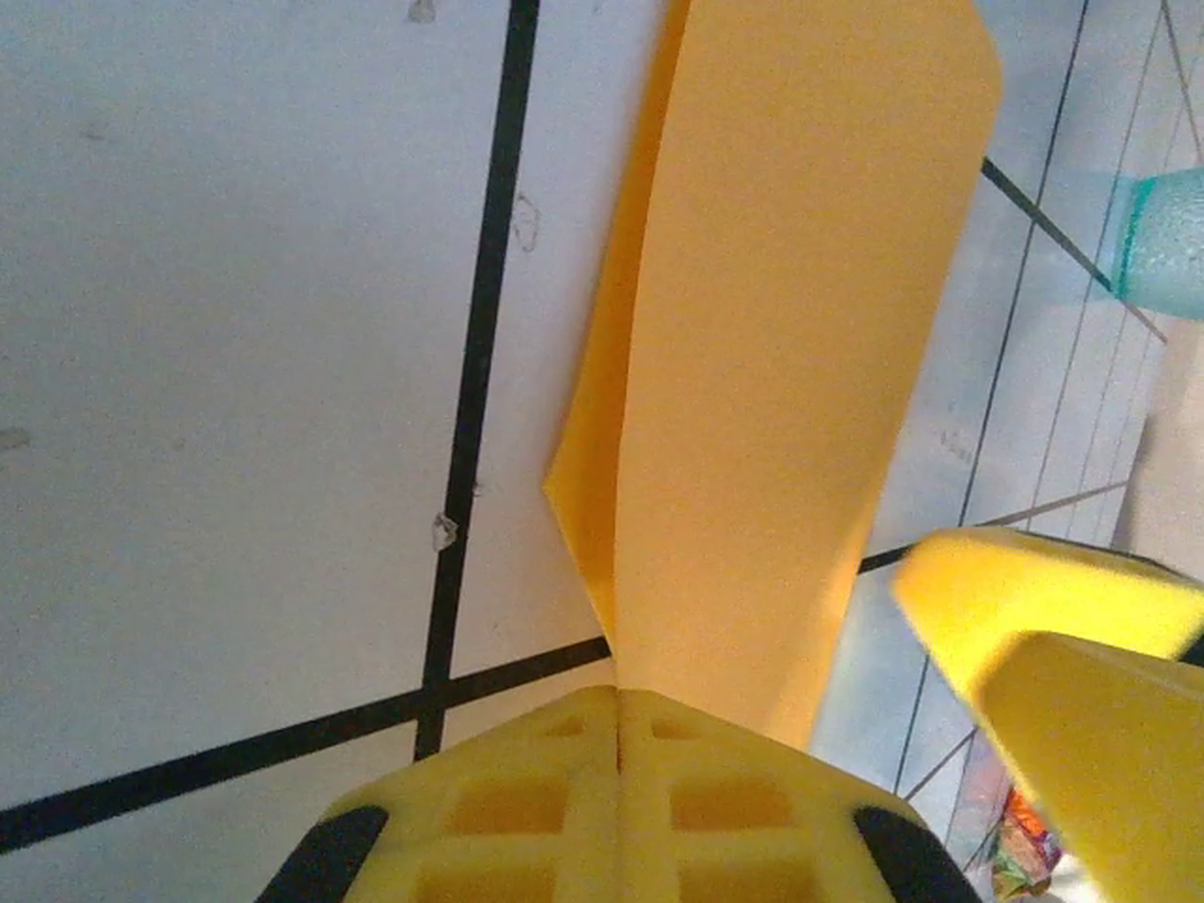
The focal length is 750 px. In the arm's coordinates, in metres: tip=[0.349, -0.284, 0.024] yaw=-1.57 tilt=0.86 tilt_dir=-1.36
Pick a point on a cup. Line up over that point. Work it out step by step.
Cup: at (1167, 236)
Going straight down, the gripper lands at: (538, 686)
Gap right in the image ≈ 0.328 m
Gap up in the image ≈ 0.056 m
Image right, in the arm's axes = (cos(yaw), sin(yaw)) = (cos(-1.57), sin(-1.57)) = (0.001, -1.000)
Image up, in the arm's axes = (-sin(yaw), cos(yaw)) = (1.000, 0.001)
Move = gap right × image right + gap up × image up = 0.328 × (0.001, -1.000) + 0.056 × (1.000, 0.001) = (0.056, -0.328) m
Goal = tip + move = (0.349, -0.284) + (0.056, -0.328) = (0.405, -0.612) m
Distance to move = √(0.056² + (-0.328)²) = 0.333 m
Lined up before moving (within 0.02 m)? 0.333 ≥ 0.02, so no
